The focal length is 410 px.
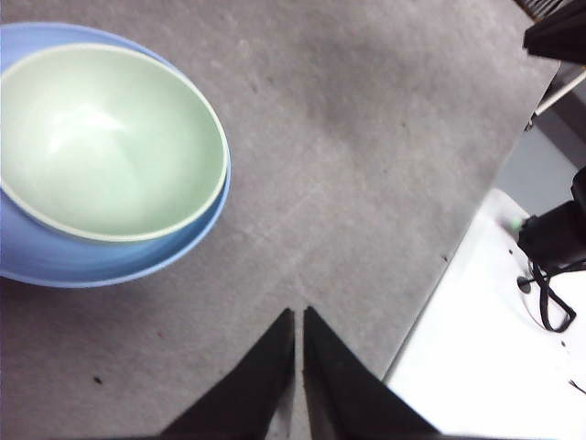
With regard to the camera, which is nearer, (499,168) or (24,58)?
(24,58)

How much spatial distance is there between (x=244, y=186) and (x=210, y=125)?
0.069m

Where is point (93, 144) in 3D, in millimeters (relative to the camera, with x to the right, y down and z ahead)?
(-143, -53, 291)

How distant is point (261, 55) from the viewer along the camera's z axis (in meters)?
0.421

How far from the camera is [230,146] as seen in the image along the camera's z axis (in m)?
0.359

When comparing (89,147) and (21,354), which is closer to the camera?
(21,354)

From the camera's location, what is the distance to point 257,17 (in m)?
0.442

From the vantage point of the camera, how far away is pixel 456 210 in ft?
1.499

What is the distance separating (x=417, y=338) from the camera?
1.187ft

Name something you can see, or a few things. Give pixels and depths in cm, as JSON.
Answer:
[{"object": "plate", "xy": [92, 261], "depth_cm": 24.5}]

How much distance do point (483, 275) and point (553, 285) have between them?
0.105 meters

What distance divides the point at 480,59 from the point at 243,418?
685mm

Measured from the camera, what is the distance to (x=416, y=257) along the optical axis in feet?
1.315

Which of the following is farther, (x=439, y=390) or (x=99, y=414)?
(x=439, y=390)

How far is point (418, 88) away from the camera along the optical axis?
1.721 feet

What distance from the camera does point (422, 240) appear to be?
41.4 cm

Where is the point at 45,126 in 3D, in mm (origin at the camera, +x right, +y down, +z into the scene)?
(-163, -60, 268)

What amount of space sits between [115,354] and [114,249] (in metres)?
0.064
